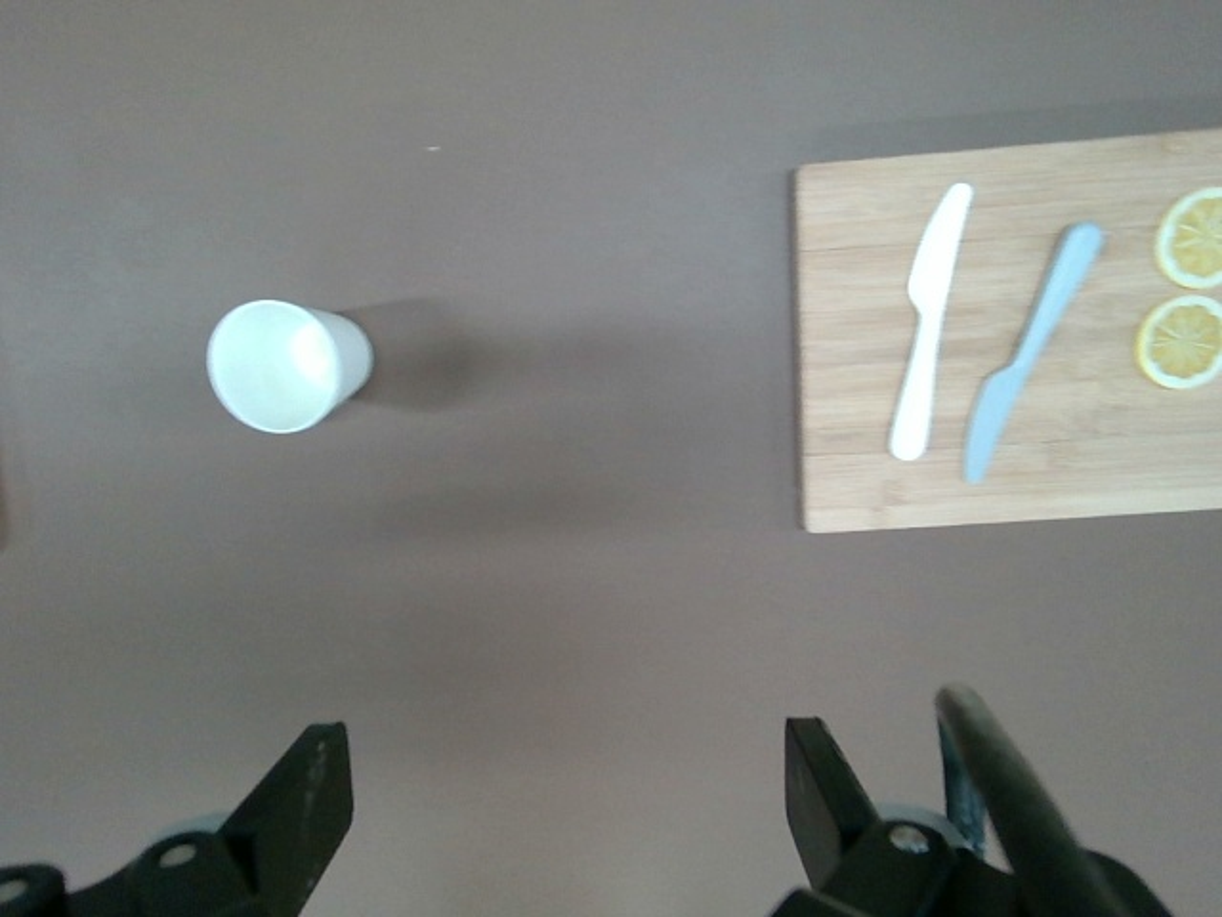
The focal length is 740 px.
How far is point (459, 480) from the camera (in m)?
0.52
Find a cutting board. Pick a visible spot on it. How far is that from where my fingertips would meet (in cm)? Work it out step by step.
Where the fingertips would meet: at (567, 730), depth ≈ 16.4 cm
Cutting board: at (1096, 440), depth ≈ 48.1 cm
Ahead = object depth - fingertip depth = 48.1 - 16.4 = 31.7 cm
Right of the fingertips ≈ 32.7 cm
Down from the fingertips ≈ -7.4 cm
Straight-line distance = sqrt(ahead^2 + right^2 + down^2) = sqrt(31.7^2 + 32.7^2 + (-7.4)^2) = 46.1 cm
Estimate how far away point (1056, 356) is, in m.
0.47
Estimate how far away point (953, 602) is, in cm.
51.9
